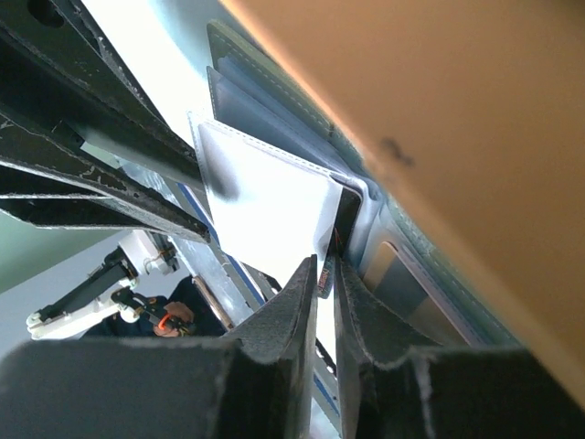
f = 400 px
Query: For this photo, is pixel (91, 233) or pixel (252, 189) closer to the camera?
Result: pixel (252, 189)
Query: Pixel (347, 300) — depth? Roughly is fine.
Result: about 99 millimetres
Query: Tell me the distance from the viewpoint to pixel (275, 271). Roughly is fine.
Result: about 186 millimetres
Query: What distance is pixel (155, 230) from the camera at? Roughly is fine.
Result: about 162 millimetres
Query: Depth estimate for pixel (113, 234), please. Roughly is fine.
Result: about 2144 millimetres
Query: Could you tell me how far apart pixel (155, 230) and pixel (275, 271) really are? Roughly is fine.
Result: about 56 millimetres
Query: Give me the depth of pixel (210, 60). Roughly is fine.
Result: about 158 millimetres
